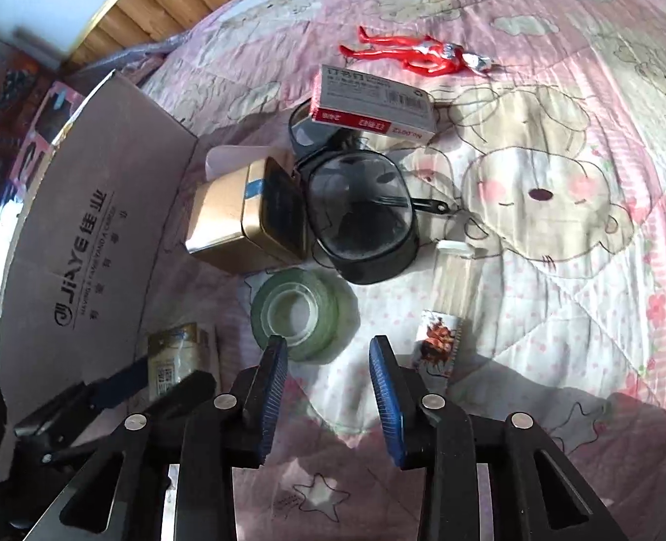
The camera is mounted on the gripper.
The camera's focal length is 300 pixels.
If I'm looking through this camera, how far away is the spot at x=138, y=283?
0.218 meters, roughly.
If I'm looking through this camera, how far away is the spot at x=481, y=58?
0.153 meters, roughly.
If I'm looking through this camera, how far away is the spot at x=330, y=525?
0.116 meters, roughly.
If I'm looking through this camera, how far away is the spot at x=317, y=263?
0.167 meters, roughly.
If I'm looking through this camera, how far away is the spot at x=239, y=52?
0.311 meters, roughly.
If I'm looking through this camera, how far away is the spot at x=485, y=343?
0.120 meters, roughly.
